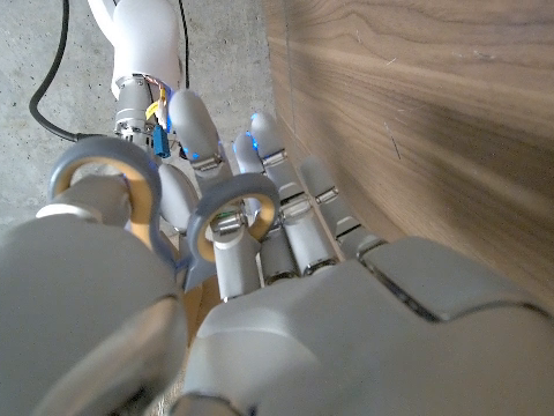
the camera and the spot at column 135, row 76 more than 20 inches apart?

Nope

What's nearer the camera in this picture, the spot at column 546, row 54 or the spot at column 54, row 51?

The spot at column 546, row 54

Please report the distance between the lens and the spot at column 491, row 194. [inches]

6.8 inches

